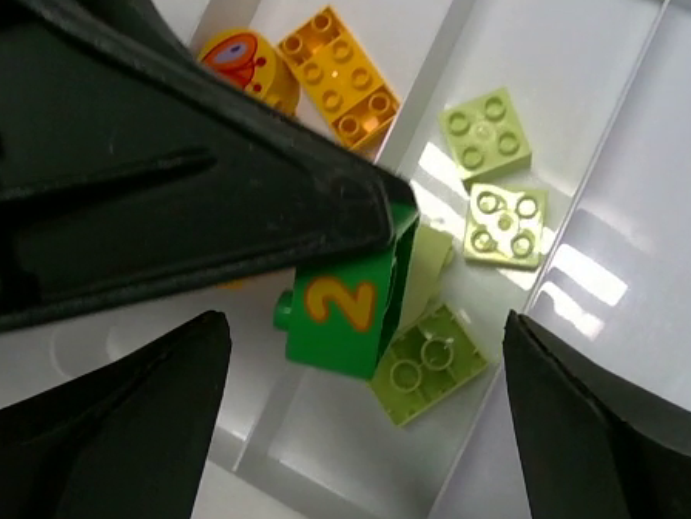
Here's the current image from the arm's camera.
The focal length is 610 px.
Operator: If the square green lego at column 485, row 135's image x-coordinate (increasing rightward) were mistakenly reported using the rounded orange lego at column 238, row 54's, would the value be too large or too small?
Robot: too small
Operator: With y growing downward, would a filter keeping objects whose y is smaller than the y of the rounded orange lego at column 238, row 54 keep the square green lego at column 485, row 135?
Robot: no
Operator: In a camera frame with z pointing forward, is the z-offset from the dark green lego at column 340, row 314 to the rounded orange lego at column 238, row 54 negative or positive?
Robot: positive
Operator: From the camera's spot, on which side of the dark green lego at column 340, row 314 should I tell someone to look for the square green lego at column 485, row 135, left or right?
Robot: right
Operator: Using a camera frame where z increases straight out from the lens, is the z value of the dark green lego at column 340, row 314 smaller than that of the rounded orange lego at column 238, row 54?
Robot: yes
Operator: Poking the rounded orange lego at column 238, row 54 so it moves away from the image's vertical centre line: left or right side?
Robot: right
